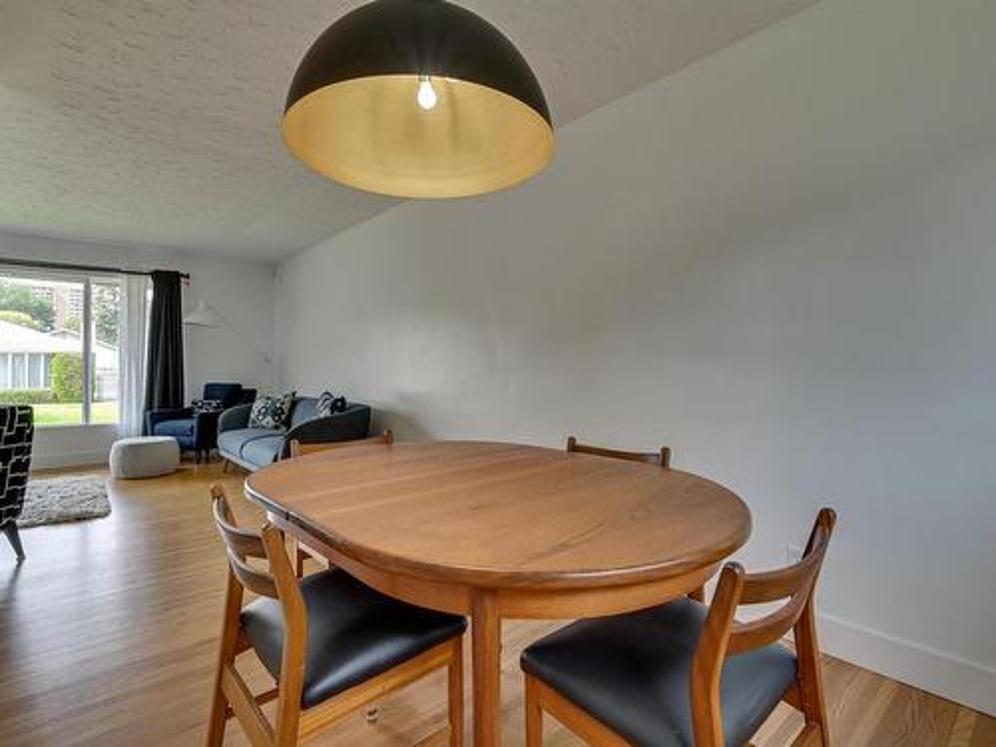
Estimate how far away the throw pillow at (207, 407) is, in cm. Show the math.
Edges: (190, 406), (224, 407)
Physical size ≈ 36.9 cm
Apparent size = √((224 − 190)² + (407 − 406)²) = 34 px
Focal length ≈ 500 px
Distance from the camera = focal length × physical size / apparent size = 500 × 36.9 / 34 = 542.6 cm
